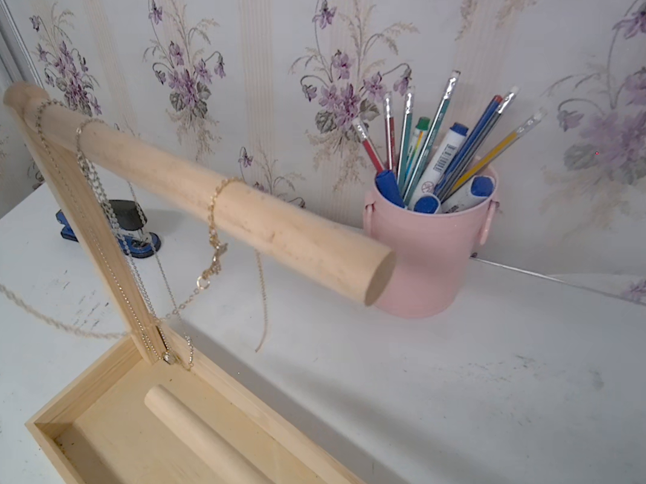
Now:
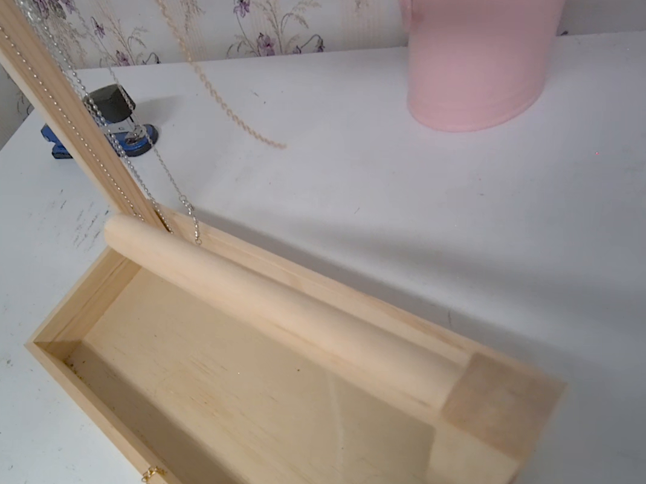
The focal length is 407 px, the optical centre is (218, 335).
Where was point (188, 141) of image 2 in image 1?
[187, 260]
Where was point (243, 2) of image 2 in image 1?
[247, 157]
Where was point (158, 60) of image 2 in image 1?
hidden
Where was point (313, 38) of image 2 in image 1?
[298, 199]
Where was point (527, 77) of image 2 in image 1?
[444, 293]
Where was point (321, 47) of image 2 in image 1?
[303, 206]
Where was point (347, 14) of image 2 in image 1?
[325, 191]
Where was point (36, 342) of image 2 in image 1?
[36, 423]
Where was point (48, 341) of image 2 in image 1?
[45, 422]
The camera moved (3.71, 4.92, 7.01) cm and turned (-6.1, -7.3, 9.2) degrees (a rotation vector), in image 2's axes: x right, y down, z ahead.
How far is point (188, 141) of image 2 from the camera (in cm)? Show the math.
Match in image 1: (187, 260)
Lens distortion: small, but non-square pixels can throw off triangulation
Depth ≈ 42.8 cm
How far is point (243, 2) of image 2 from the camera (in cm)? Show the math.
Match in image 1: (247, 157)
Lens distortion: small, but non-square pixels can throw off triangulation
Depth ≈ 43.9 cm
